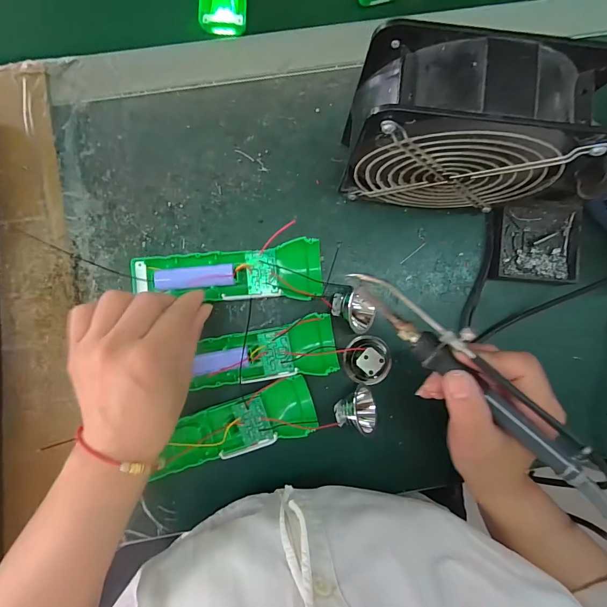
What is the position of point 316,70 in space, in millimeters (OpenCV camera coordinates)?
(11, -205, 327)

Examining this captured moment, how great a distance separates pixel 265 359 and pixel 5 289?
230 millimetres

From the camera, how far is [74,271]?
0.326 metres

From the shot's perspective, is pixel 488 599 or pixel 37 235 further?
pixel 37 235

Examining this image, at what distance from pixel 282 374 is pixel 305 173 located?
0.592ft

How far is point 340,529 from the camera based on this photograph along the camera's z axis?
0.796 feet

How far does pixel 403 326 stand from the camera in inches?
9.99

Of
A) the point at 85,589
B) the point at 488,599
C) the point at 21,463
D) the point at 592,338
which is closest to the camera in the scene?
the point at 488,599

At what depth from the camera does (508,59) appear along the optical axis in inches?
7.60

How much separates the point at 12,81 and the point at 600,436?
61.6cm

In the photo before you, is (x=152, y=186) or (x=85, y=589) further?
(x=152, y=186)

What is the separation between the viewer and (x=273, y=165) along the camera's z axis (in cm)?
33.7

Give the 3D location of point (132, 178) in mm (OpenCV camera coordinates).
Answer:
(-153, -112, 332)

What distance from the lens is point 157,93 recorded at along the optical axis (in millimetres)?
333

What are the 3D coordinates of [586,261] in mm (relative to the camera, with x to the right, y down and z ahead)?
(247, -36, 323)

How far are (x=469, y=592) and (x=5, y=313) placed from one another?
0.396 m

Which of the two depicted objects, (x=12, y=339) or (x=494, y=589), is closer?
(x=494, y=589)

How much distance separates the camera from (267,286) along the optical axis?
313 millimetres

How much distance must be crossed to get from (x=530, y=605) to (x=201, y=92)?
437mm

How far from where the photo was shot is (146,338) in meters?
0.226

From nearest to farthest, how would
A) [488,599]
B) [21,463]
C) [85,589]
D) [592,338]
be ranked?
[488,599]
[85,589]
[21,463]
[592,338]

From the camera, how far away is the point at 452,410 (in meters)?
0.235

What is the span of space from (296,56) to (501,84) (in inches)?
8.00
